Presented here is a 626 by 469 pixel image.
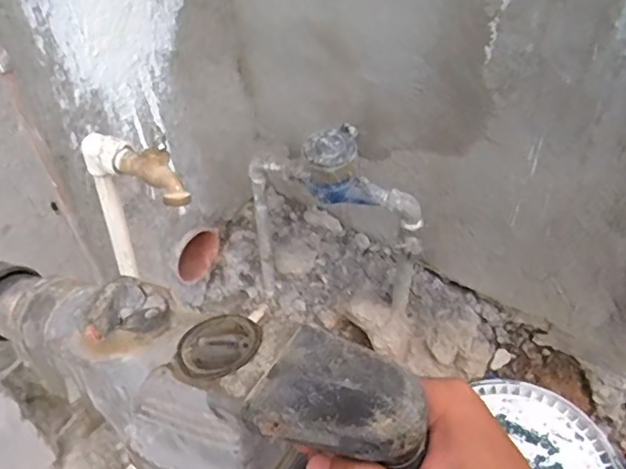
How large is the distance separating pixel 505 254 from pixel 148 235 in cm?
55.2

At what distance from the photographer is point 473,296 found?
956mm

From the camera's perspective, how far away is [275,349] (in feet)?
0.92

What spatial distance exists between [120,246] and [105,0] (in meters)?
0.29

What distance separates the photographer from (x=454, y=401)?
26.5 centimetres

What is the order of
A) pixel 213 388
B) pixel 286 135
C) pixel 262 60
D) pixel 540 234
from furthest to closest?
pixel 286 135
pixel 262 60
pixel 540 234
pixel 213 388

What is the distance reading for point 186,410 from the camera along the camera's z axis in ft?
0.95

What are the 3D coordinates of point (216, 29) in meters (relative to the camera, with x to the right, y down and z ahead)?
(-0.144, -0.306, 0.839)

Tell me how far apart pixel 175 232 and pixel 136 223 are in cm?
10.7

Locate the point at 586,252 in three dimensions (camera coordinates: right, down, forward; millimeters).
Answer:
(374, 25, 771)

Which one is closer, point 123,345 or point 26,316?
point 123,345

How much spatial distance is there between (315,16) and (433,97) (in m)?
0.20

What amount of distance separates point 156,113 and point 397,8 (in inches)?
14.16

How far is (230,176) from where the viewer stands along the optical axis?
101.9cm

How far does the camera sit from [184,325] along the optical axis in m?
0.31

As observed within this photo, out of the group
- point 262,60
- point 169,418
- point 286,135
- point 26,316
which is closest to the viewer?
point 169,418

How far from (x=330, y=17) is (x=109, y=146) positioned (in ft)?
1.25

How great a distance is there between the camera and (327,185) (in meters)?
0.76

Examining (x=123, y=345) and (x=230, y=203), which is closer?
(x=123, y=345)

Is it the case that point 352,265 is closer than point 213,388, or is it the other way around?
point 213,388

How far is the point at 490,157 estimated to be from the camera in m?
0.76

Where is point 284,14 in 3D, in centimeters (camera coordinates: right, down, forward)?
(-4.1, -31.6, 80.6)

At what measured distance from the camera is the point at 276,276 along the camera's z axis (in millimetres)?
1064
